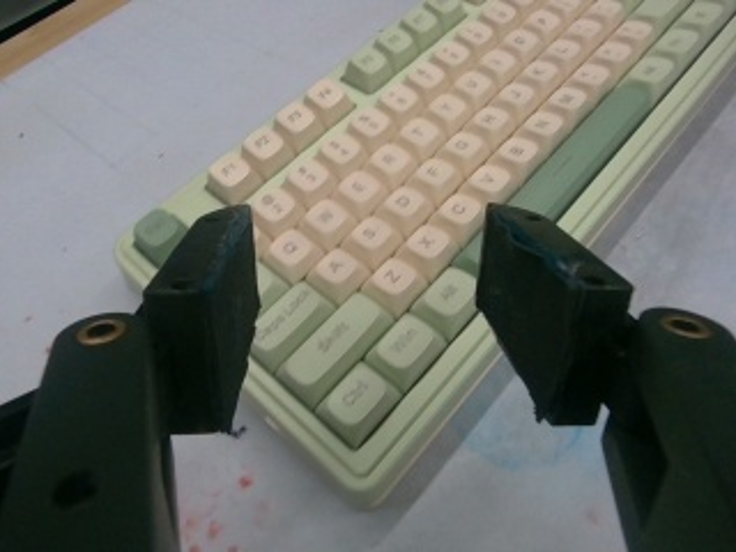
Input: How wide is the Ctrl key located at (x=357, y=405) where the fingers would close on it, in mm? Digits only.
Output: 22
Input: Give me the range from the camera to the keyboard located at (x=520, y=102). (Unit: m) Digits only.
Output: 0.211
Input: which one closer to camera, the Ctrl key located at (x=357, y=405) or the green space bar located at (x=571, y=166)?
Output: Ctrl key
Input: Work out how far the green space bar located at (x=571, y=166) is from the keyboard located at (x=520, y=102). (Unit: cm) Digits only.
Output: 4.0
